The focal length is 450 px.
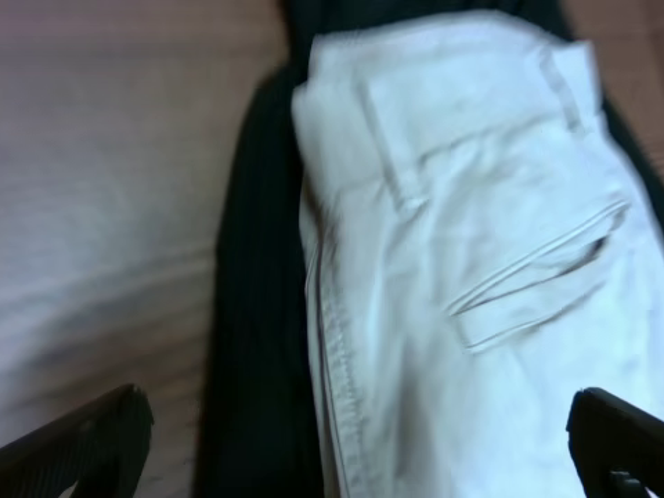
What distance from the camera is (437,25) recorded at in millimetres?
198

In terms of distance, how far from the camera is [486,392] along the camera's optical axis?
6.51 inches

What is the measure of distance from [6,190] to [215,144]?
0.07m

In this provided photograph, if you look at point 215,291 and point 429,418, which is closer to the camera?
point 429,418

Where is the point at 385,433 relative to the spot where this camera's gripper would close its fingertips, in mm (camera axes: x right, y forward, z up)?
(13, 62, -31)

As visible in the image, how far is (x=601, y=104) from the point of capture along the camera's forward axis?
11.09 inches

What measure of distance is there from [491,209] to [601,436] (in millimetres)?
112

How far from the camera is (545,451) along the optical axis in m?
0.17

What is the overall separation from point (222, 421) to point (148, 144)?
10.9 cm

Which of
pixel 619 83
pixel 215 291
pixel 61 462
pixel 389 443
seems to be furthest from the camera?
pixel 619 83

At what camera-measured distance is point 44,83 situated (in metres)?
0.17

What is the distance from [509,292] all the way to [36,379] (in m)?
0.17

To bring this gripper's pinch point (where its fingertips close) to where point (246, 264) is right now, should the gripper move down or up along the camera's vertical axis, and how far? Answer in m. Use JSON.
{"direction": "up", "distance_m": 0.028}

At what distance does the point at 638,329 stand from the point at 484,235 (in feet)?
0.36

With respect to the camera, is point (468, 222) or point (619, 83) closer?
point (468, 222)

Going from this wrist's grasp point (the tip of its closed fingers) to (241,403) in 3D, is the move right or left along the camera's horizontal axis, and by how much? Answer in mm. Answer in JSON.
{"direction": "left", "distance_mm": 39}

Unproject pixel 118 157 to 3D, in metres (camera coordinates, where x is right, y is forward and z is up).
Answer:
(-0.080, 0.173, 0.035)

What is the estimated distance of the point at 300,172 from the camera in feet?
0.61

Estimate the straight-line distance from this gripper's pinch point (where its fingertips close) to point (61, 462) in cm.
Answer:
5.3

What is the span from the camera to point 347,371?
6.34 inches

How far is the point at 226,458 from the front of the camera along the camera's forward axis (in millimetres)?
168

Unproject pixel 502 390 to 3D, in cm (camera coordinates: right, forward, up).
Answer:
(6.6, 16.8, -5.4)

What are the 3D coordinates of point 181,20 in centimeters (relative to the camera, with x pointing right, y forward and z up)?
(-6.2, 18.9, 9.5)

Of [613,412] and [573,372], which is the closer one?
[613,412]

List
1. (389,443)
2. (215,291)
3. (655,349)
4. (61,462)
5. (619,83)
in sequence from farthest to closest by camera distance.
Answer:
1. (619,83)
2. (655,349)
3. (215,291)
4. (389,443)
5. (61,462)

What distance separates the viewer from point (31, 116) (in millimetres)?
163

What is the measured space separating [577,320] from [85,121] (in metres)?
0.21
